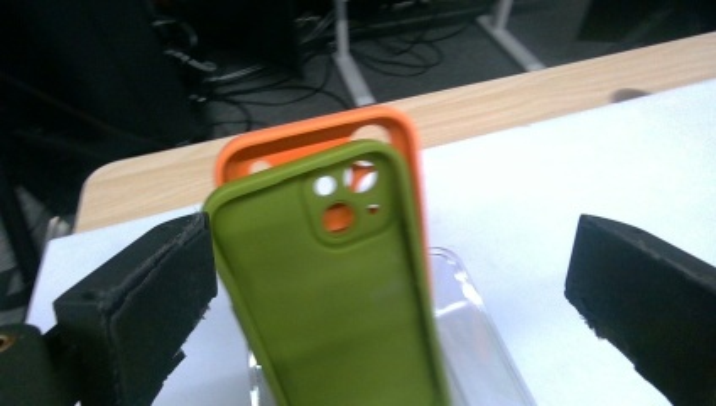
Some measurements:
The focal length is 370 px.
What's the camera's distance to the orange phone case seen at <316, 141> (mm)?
About 121 mm.
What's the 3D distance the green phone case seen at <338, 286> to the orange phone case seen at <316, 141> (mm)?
Somewhere around 59 mm.
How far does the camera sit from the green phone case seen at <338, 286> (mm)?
Estimated at 145 mm.
